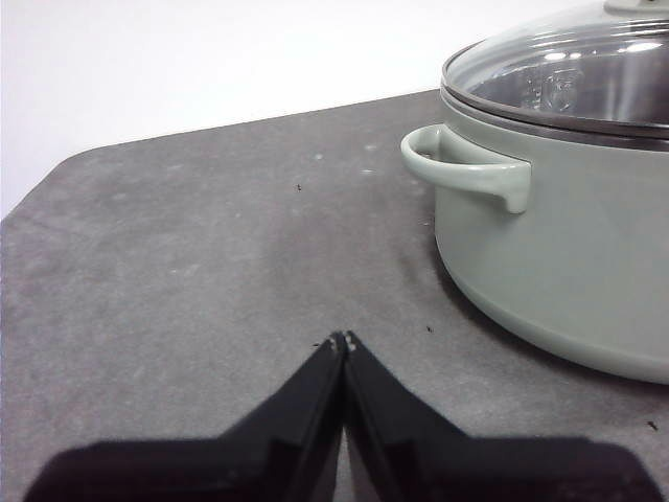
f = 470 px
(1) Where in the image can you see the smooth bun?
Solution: I don't see a smooth bun.
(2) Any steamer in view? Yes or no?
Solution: Yes.
